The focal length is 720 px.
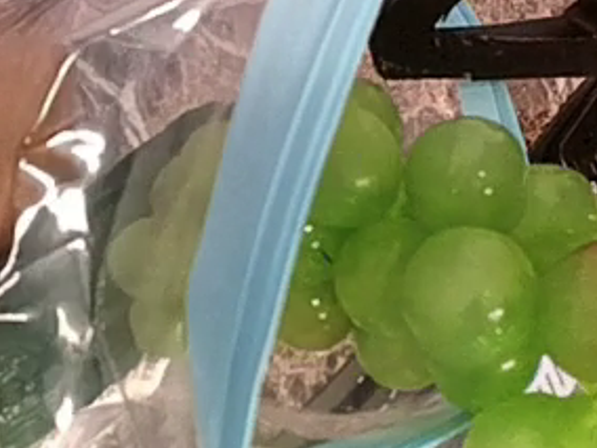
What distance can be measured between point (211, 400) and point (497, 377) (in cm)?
4.1

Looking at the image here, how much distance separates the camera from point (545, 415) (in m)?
0.093

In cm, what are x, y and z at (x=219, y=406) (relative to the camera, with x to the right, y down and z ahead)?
(-0.8, 1.9, 7.4)

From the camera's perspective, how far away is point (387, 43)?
0.480ft

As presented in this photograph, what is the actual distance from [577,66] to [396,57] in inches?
1.92

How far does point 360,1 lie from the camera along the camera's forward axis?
89 millimetres

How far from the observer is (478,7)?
41.2 cm

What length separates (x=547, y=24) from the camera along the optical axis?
16.4cm

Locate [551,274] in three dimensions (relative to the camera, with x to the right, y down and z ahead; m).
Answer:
(0.034, 0.007, 0.092)

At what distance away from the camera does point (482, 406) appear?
98mm

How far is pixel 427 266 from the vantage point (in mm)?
96

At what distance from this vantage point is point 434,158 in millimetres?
107

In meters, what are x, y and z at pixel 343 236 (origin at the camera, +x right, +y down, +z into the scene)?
(0.007, 0.002, 0.114)

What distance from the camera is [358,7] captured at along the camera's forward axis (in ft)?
0.291
